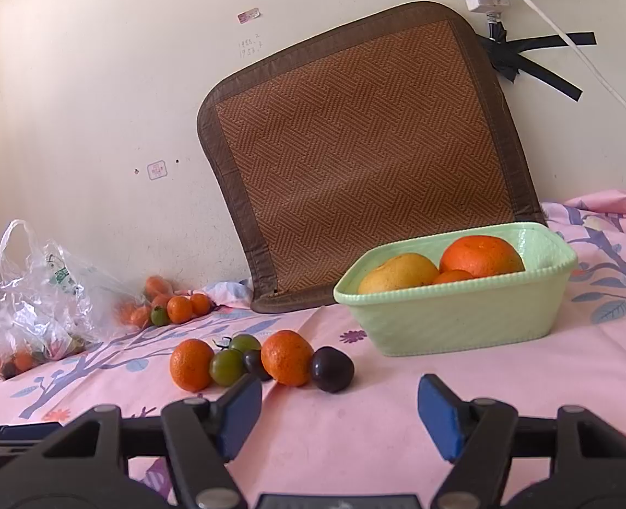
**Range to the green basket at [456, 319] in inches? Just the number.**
9.7

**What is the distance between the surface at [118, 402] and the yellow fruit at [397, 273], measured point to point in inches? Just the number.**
10.3

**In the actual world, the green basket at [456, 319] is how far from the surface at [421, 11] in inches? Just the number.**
15.6

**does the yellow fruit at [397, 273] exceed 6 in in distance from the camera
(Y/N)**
Y

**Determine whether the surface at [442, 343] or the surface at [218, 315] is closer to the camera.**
surface at [442, 343]

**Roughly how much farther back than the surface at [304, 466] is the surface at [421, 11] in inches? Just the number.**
9.6

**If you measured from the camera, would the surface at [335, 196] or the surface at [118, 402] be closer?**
surface at [118, 402]

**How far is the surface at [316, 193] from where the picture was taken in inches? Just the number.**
20.5

